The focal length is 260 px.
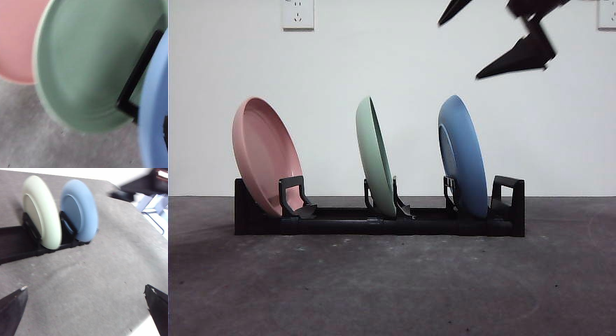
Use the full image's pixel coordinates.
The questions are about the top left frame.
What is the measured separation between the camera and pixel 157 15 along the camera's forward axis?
1.094ft

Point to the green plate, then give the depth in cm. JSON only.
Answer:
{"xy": [97, 40], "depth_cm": 30.9}

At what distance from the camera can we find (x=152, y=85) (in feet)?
0.543

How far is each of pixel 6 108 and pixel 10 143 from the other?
7.6 cm

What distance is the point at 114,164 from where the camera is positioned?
363mm

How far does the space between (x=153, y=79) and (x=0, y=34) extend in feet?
1.023

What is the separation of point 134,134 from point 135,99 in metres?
0.057

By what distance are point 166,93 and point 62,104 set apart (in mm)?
132

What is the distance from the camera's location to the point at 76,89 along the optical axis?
0.307 metres

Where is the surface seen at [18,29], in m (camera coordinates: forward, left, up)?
(0.423, 0.109, 0.091)

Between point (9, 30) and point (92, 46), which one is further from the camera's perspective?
point (9, 30)

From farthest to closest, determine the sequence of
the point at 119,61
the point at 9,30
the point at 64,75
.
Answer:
the point at 9,30, the point at 119,61, the point at 64,75

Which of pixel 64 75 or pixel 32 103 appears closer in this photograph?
pixel 64 75

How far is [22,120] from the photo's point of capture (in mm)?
492

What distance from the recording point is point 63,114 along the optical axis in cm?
29.0

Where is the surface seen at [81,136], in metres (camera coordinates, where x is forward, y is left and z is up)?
(0.407, 0.005, -0.080)

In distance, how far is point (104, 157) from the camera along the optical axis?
1.228 ft

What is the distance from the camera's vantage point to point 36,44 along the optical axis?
0.247m
